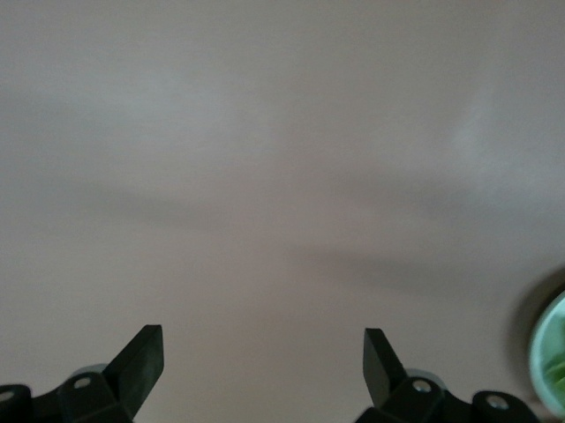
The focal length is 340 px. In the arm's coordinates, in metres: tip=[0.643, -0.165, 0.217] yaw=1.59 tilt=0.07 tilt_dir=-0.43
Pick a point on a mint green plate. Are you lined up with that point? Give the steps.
Mint green plate: at (548, 337)
Spot straight below the gripper: (282, 242)
Gap right in the image ≈ 0.297 m
Gap up in the image ≈ -0.112 m
Image right, in the arm's axes = (cos(yaw), sin(yaw)) = (cos(1.59), sin(1.59)) = (-0.019, 1.000)
Image up, in the arm's axes = (-sin(yaw), cos(yaw)) = (-1.000, -0.019)
Move = gap right * image right + gap up * image up = 0.297 * (-0.019, 1.000) + (-0.112) * (-1.000, -0.019) = (0.106, 0.299) m
New position = tip + move = (0.643, -0.165) + (0.106, 0.299) = (0.749, 0.134) m
Distance to move = sqrt(0.106^2 + 0.299^2) = 0.317 m
Lined up (within 0.02 m)? 0.317 >= 0.02, so no
